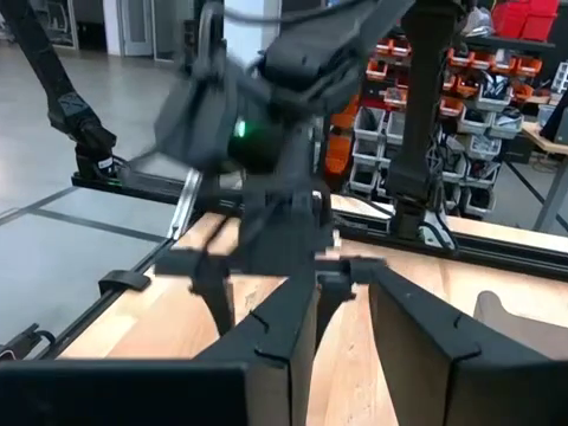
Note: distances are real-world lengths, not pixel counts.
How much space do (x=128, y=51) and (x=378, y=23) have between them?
21.968 ft

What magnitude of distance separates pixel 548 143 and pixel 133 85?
4.97 m

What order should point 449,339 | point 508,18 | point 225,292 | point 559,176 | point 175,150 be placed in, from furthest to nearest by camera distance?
point 559,176 > point 508,18 > point 225,292 > point 175,150 > point 449,339

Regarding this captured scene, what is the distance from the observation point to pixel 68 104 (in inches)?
26.10

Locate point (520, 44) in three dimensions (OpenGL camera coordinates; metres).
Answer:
(1.141, 0.815, -1.785)

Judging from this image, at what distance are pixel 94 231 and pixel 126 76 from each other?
13.084 ft

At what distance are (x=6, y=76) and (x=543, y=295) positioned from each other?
680.6 cm

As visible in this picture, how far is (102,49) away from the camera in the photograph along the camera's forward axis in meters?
6.22

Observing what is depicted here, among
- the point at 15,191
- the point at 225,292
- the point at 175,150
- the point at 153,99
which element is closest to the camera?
the point at 175,150

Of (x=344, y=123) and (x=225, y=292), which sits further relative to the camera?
(x=344, y=123)

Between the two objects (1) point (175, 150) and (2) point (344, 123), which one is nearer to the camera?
(1) point (175, 150)

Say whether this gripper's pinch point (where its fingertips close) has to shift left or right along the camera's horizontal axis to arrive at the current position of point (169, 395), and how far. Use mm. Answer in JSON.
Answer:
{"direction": "left", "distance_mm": 27}

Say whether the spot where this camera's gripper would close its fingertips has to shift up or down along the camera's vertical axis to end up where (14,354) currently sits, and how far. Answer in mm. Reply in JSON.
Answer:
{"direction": "down", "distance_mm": 109}

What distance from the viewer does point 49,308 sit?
165.9 cm

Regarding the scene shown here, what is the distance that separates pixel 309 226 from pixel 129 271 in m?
0.37

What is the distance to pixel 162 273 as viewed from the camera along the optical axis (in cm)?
28.0

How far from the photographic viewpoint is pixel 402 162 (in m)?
0.59

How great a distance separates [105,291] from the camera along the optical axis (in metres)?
0.50

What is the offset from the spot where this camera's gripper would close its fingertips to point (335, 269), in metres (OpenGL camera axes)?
(0.025, -0.025, -0.191)

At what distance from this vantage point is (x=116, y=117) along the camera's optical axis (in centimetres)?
401.8

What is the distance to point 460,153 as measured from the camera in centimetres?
213.3

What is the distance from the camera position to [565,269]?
604 millimetres

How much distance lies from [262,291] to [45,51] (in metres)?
0.51

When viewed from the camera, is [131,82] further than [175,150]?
Yes

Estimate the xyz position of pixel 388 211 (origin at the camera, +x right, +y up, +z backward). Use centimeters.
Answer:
(20.3, 0.3, -73.3)

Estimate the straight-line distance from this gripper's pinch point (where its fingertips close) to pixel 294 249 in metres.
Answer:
0.14

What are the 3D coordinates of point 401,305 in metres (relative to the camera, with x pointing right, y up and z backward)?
(0.024, -0.019, -0.077)
